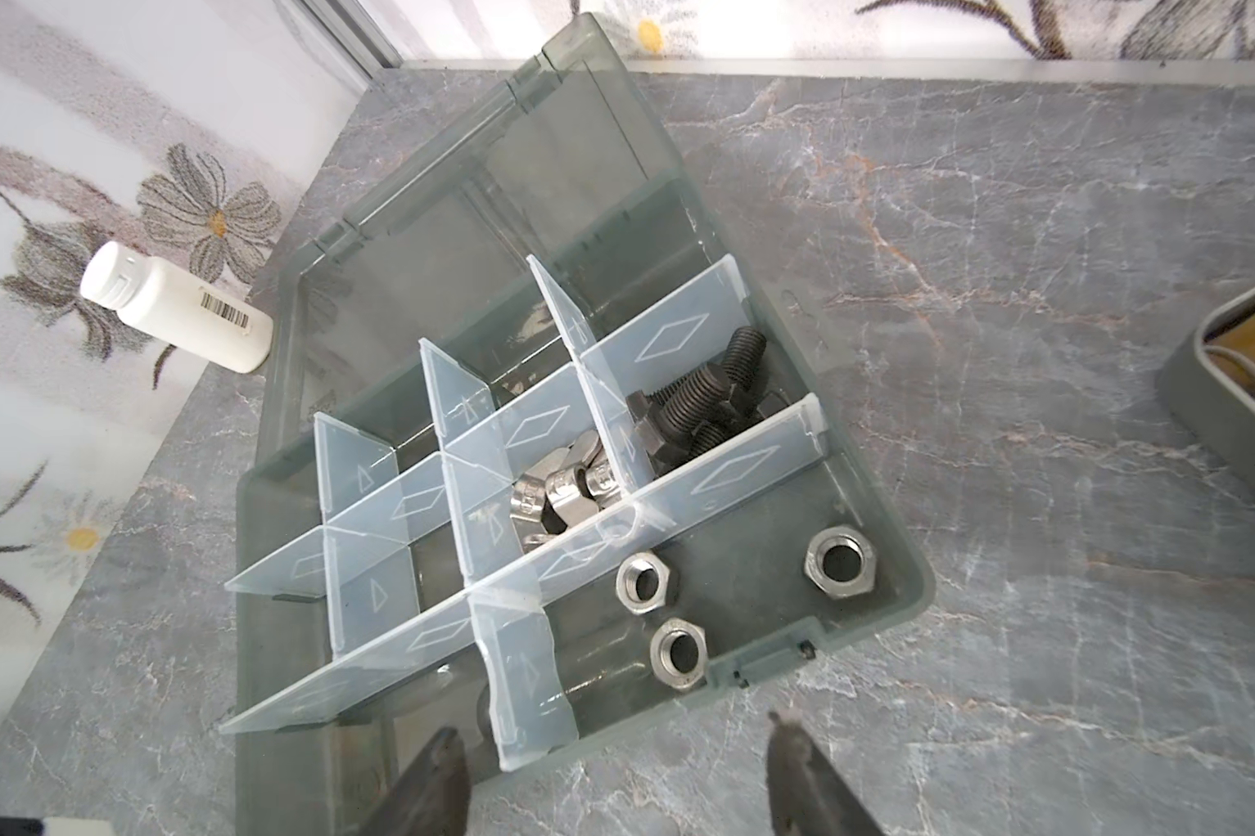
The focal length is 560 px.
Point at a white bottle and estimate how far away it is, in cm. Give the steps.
Pixel: (182, 312)
Edges: (162, 341), (195, 275)
Size in pixels = √((195 − 162)² + (341 − 275)²) = 74 px
Actual size ≈ 4.9 cm
Distance = focal length × actual size ÷ size in pixels = 560 × 4.9 ÷ 74 = 37.1 cm
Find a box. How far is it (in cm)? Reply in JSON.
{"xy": [768, 664], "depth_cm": 17.3}
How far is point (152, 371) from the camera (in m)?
0.49
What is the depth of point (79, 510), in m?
0.48
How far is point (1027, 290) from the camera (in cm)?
21.7
